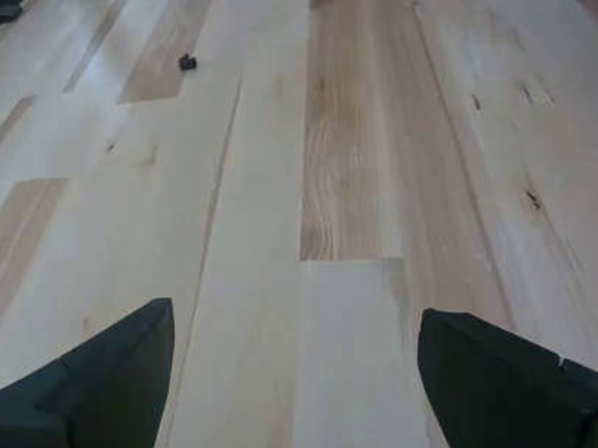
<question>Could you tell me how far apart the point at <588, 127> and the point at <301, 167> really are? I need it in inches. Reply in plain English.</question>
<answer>The straight-line distance between the point at <588, 127> and the point at <301, 167> is 5.6 in.</answer>
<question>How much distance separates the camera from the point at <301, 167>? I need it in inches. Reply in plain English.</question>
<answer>The point at <301, 167> sits 10.1 in from the camera.</answer>
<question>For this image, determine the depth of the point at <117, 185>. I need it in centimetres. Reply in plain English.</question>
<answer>In camera coordinates, the point at <117, 185> has a depth of 26.6 cm.</answer>
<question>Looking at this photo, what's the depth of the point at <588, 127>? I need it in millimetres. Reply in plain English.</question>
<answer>From the lens, the point at <588, 127> is about 252 mm away.</answer>
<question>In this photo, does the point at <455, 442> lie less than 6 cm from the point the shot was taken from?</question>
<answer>nope</answer>
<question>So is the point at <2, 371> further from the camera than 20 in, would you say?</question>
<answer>nope</answer>
